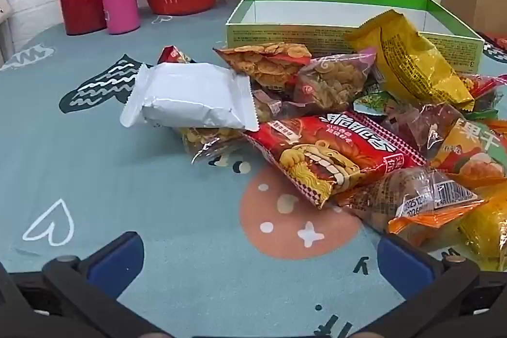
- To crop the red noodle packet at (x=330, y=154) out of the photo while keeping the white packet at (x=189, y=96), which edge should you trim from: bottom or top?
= bottom
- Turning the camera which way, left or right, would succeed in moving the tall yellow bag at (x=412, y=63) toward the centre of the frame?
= right
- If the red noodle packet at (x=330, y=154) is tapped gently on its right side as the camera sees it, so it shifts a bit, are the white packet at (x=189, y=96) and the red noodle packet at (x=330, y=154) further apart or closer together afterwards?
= closer together
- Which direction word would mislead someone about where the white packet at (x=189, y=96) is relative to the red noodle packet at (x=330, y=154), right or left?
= right
